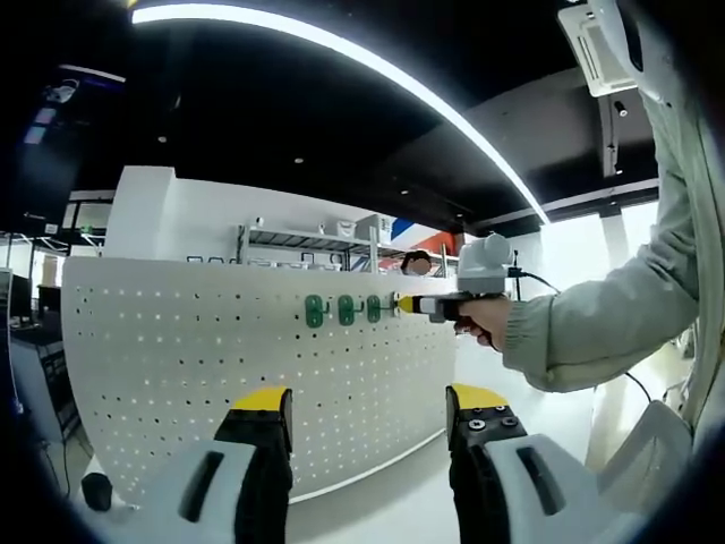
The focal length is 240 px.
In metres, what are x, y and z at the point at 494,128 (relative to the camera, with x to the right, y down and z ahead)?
(1.525, -1.767, 2.166)

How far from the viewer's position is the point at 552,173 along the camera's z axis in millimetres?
2842

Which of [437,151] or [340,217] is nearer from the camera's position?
[437,151]

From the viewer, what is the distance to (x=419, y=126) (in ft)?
7.353

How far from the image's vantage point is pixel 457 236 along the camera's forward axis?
16.411 feet

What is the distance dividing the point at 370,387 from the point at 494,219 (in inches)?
209.57

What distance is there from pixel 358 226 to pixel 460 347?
86.88 inches

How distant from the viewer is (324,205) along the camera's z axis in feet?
10.796

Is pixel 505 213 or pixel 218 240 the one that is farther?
pixel 505 213

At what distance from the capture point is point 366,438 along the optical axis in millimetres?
339

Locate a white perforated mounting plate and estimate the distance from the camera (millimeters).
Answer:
(204, 340), 222 millimeters

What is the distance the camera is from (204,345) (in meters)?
0.221

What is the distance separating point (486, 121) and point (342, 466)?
3086mm

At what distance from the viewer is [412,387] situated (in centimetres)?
41.6

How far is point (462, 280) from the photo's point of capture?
0.286 metres

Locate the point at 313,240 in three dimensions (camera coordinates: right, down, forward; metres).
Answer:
(-0.629, -0.414, 2.732)

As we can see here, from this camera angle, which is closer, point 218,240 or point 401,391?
point 401,391

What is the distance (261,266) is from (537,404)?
750 millimetres
